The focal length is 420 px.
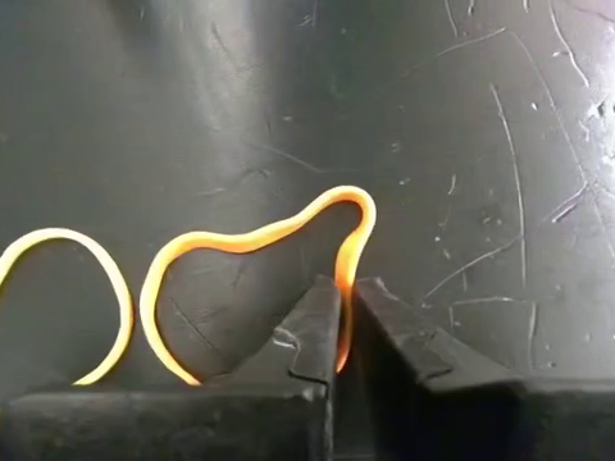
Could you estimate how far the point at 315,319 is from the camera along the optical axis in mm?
80

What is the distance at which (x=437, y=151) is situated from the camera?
0.346 feet

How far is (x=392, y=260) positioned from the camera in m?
0.098

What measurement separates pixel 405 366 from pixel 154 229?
2.50 inches

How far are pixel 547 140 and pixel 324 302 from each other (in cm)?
7.4

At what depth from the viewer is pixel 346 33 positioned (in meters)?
0.111

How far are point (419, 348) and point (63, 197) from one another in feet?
0.280

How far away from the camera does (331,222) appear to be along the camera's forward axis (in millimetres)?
100

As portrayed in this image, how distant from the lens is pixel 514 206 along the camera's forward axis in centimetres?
10.3

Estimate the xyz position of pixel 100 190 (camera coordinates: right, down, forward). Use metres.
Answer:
(-0.049, -0.010, 0.098)

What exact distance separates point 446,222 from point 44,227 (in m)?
0.095

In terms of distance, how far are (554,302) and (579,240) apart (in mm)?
18

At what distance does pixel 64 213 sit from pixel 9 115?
0.096ft

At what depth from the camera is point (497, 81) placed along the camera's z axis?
11.1 centimetres

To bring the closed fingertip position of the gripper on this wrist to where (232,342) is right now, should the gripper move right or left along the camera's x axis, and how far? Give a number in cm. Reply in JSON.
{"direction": "left", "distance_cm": 2.8}

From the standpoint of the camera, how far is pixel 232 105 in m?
0.105

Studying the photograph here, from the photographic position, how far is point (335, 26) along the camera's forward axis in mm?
112

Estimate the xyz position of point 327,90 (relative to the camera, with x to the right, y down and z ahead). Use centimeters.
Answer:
(0.5, -3.6, 10.7)

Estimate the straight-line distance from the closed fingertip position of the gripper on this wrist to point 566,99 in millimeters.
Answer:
80

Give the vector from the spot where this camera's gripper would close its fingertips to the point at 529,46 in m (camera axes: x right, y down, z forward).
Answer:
(0.050, -0.069, 0.005)

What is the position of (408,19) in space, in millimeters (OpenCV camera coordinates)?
(28, -58, 114)
